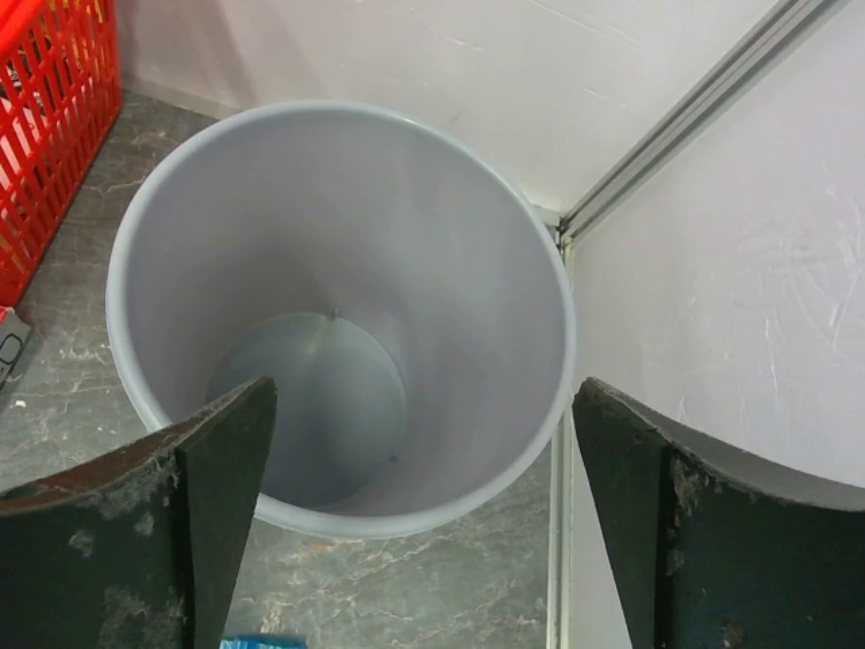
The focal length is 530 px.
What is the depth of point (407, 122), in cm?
32.6
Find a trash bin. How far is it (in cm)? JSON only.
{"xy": [322, 246], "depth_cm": 42.4}
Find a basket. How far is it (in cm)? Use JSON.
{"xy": [58, 43], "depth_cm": 37.3}
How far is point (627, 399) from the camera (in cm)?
12.6
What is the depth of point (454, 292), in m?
0.400
